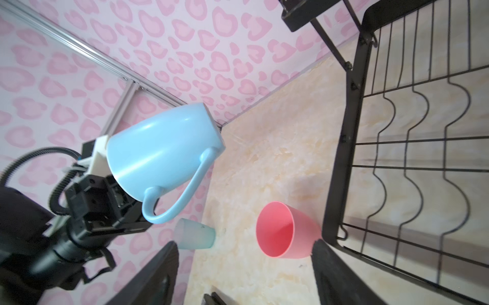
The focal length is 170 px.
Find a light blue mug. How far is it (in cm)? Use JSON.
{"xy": [167, 150], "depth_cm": 16.6}
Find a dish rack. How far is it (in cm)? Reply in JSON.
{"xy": [386, 16], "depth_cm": 32.1}
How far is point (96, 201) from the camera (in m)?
0.202
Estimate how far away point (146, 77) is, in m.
0.682
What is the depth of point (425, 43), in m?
0.276
